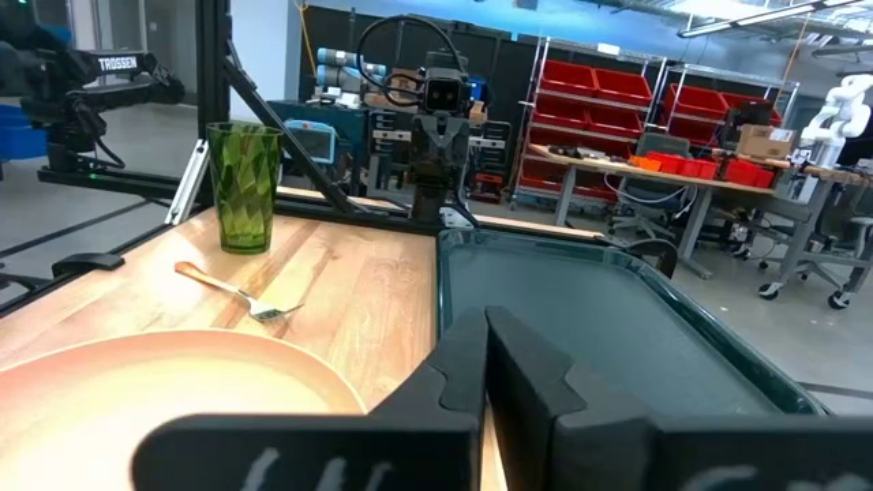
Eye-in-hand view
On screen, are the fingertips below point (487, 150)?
Yes.

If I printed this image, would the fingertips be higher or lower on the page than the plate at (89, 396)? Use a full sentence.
The fingertips are higher in the image.

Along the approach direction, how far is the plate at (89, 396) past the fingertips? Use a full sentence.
The approach-axis offset between the TCP and the plate at (89, 396) is 0.143 m.

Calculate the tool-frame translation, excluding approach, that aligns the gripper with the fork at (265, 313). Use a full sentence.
Aligning the claw with the fork at (265, 313) in the gripper's frame takes 0.178 m to the left and 0.152 m down.

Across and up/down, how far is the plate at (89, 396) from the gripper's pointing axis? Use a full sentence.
To center the plate at (89, 396) on the tool axis, the gripper moves 0.246 m to the left and 0.142 m down.

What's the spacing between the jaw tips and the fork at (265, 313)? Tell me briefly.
Distance from the fingertips to the fork at (265, 313): 0.363 m.

